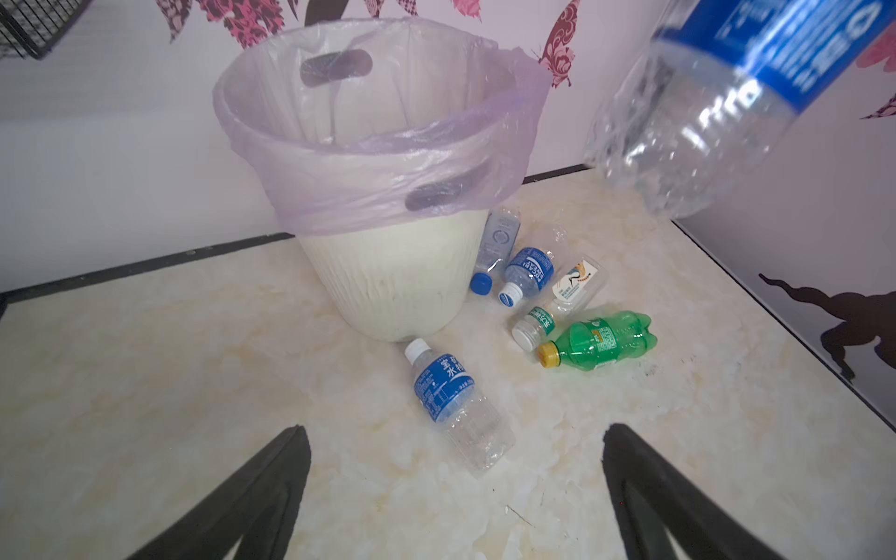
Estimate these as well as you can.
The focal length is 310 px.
> Quick one, camera's view: which side of the yellow-capped green bottle @ [601, 339] is farther from the gripper, left or right? Format: JSON
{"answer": "right"}
> If the image is covered over from the bottom upward, is the orange-labelled bottle @ [577, 286] hidden before the white-capped bottle @ [448, 392]? Format: JSON
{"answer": "no"}
> For someone facing the lens head-on, which arm, left or right, would have to reach across their body to touch the yellow-capped green bottle @ [601, 339]? Format: JSON
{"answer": "right"}
> If only the gripper can be moved, which way, left or right, should it go in the camera image to line up with the orange-labelled bottle @ [577, 286]? Format: JSON
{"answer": "right"}
> To crop the white-capped bottle @ [448, 392] out of the photo while keeping the blue-capped bottle @ [495, 248], which edge should you trim from: top or bottom? Format: JSON
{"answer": "bottom"}
